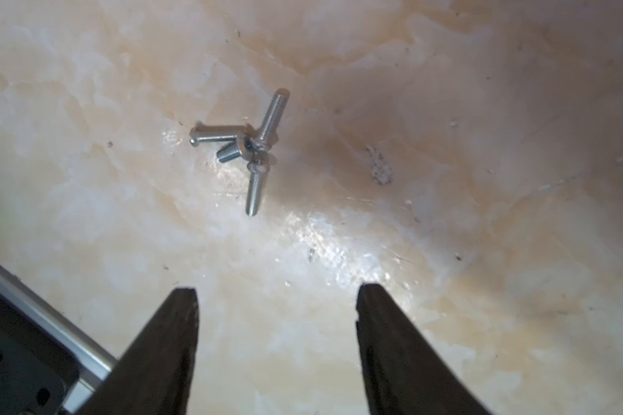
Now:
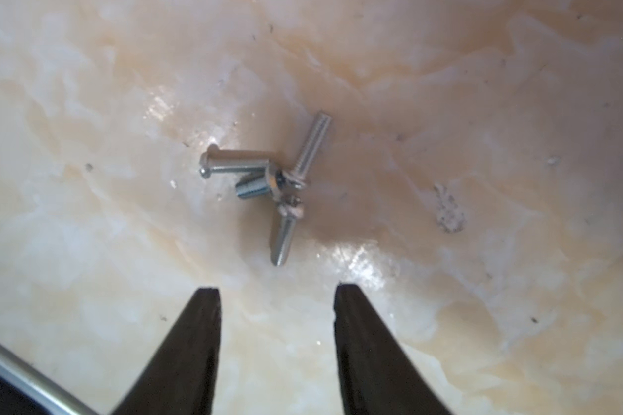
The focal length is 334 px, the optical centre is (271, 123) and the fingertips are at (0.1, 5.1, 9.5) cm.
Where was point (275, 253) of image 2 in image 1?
[249, 206]
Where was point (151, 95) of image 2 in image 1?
[155, 87]
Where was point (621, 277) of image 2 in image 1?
[523, 218]
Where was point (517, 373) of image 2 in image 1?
[451, 307]
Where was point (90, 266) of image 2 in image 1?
[109, 224]
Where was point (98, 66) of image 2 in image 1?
[118, 67]
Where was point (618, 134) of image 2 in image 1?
[501, 100]
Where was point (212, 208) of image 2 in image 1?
[200, 172]
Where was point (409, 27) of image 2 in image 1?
[336, 28]
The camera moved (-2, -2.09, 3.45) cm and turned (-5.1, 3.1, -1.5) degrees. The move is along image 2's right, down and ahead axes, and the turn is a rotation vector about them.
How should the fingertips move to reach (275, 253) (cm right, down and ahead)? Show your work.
Match in image 1: (249, 206)
Lens distortion: small
With the camera's turn undone = (249, 206) rotated by (5.1, -3.1, 1.5) degrees = (230, 175)
Parallax in y = 175 - 253 = -78 px
Pixels from centre = 175 - 123 = 52 px
Depth = (focal length * move down - pixels from centre * move ahead) / parallax = (334 * (-2.09) - 52 * 3.45) / (-78) = (-698.06 - 179.4) / (-78) = -877.46 / (-78) = 11.2 cm
Right of the camera: about 0.1 cm
Down from the camera: about 4.1 cm
From the fingertips = (right, down, depth) - fingertips = (0.1, 4.1, 11.2) - (0.1, 5.1, 9.5) = (0.0, -1.0, 1.7) cm
Is that point where the fingertips would close? no
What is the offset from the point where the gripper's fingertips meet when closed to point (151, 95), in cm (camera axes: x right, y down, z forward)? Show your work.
Match in image 1: (155, 87)
Lens distortion: small
With the camera's turn undone = (155, 87) rotated by (5.1, -3.1, 1.5) degrees = (134, 52)
Parallax in y = 52 - 95 = -43 px
Pixels from centre = 52 - 123 = -71 px
Depth = (focal length * move down - pixels from centre * move ahead) / parallax = (334 * (-2.09) - (-71) * 3.45) / (-43) = (-698.06 - (-244.95)) / (-43) = -453.11 / (-43) = 10.5 cm
Right of the camera = (x - centre x) * depth / focal length = (151 - 271) * 10.5 / 334 = -3.8 cm
Down from the camera = (y - centre y) * depth / focal length = (95 - 123) * 10.5 / 334 = -0.9 cm
From the fingertips = (right, down, depth) - fingertips = (-3.8, -0.9, 10.5) - (0.1, 5.1, 9.5) = (-3.9, -6.0, 1.0) cm
Is that point where the fingertips would close? no
